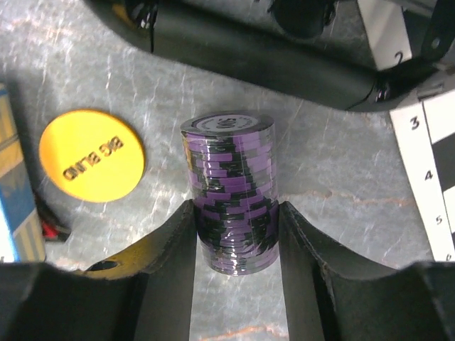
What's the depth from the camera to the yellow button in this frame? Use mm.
From the viewpoint of this photo, the yellow button is 144 mm away.
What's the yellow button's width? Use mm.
A grasp on the yellow button requires a jaw opening of about 47 mm.
